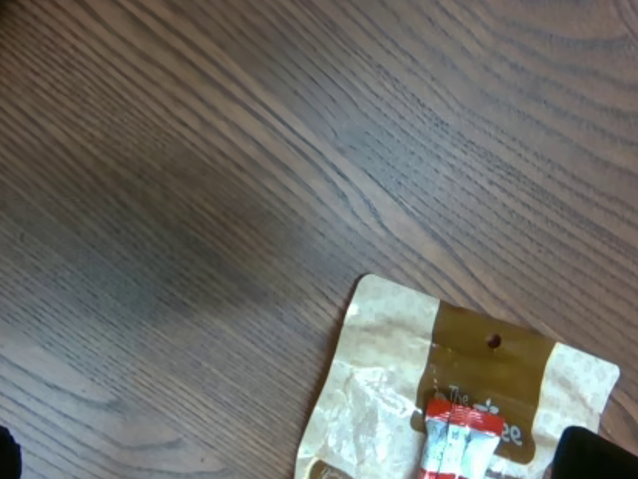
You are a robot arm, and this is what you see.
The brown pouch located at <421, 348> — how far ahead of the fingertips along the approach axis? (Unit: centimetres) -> 13.7
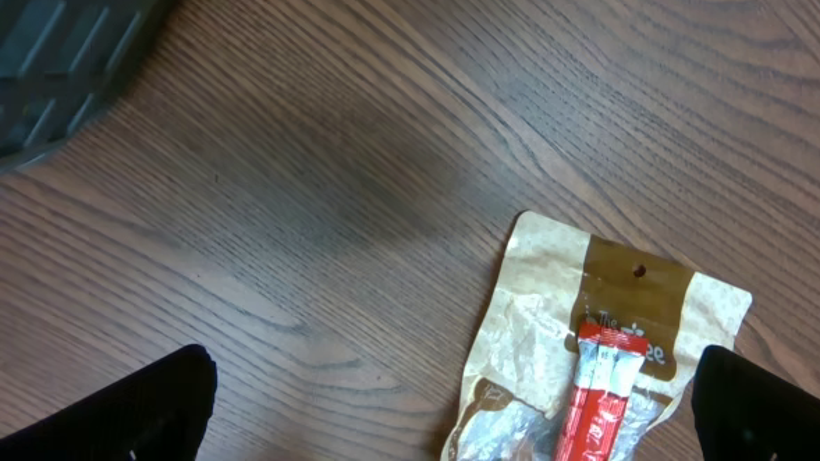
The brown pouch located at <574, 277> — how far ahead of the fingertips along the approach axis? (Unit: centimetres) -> 13.8
